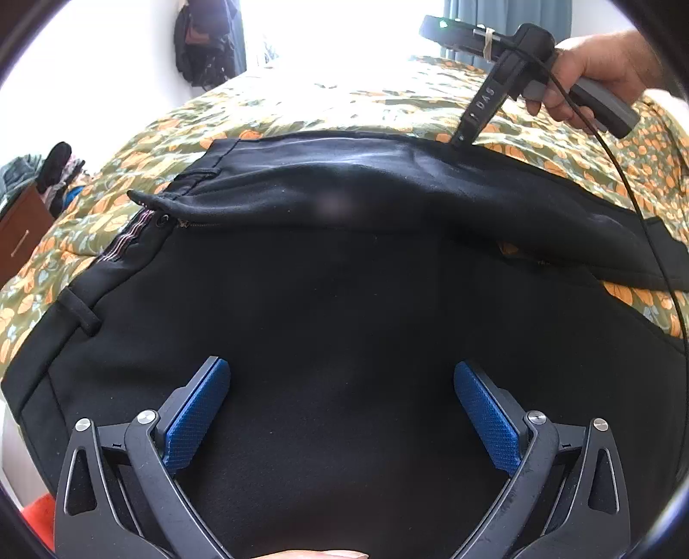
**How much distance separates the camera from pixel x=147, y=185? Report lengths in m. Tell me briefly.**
Estimated at 0.237 meters.

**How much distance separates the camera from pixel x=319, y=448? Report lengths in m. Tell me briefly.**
Estimated at 0.088 meters.

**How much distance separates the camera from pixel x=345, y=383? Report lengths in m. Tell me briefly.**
Estimated at 0.103 meters.

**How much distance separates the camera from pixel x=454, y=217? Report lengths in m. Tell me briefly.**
Estimated at 0.133 meters.

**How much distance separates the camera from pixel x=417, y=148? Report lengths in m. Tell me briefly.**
Estimated at 0.232 meters.

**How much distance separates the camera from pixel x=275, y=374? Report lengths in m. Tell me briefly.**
Estimated at 0.107 meters.

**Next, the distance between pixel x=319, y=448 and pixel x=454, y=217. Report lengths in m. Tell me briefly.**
They're about 0.129 meters apart.

